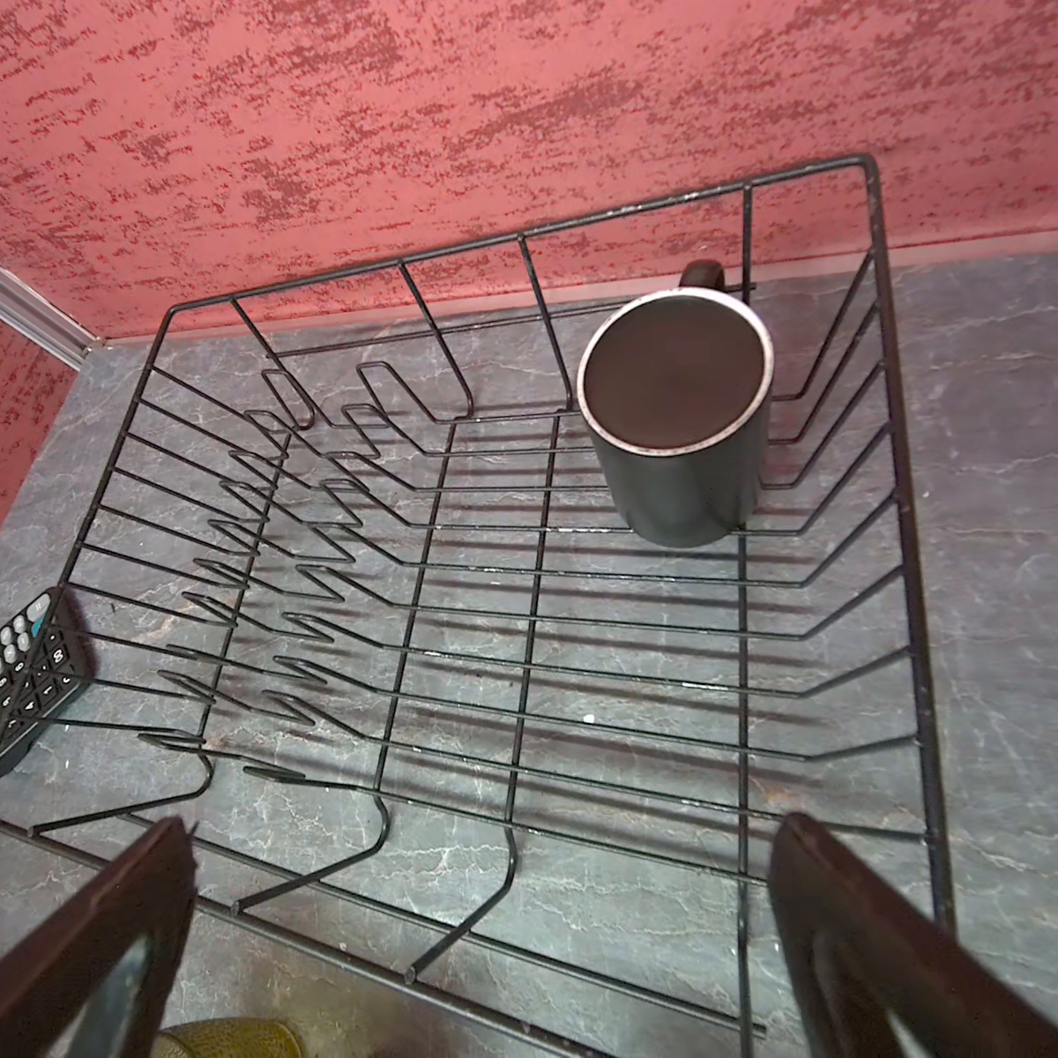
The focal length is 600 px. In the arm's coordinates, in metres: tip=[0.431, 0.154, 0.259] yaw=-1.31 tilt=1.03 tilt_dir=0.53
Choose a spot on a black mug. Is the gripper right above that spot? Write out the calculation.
Black mug: at (679, 358)
Going straight down, the gripper lands at: (662, 858)
Error right in the picture: about 0.049 m
Error up in the picture: about 0.178 m
Picture right, in the arm's axes = (cos(yaw), sin(yaw)) = (cos(-1.31), sin(-1.31)) = (0.258, -0.966)
Picture up, in the arm's axes = (-sin(yaw), cos(yaw)) = (0.966, 0.258)
Move = error right * picture right + error up * picture up = 0.049 * (0.258, -0.966) + 0.178 * (0.966, 0.258) = (0.185, -0.001) m
Goal = tip + move = (0.431, 0.154) + (0.185, -0.001) = (0.616, 0.153) m
Length of the move = sqrt(0.185^2 + (-0.001)^2) = 0.185 m
Lined up (within 0.02 m)? 0.185 >= 0.02, so no
